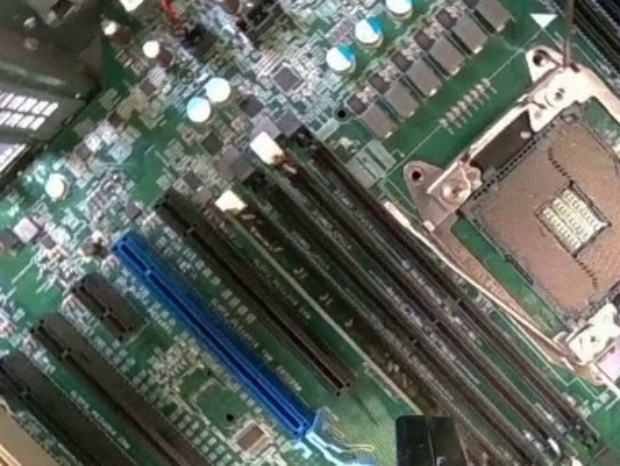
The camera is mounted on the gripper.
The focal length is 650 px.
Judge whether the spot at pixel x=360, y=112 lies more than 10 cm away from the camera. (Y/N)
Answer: Y
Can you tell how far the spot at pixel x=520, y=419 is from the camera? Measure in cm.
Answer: Maybe 21.5 cm.
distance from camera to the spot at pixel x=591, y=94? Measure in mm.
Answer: Roughly 208 mm.
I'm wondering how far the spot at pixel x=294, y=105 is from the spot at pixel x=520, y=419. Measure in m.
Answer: Roughly 0.133 m.
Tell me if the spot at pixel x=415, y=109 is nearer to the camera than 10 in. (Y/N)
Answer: Y
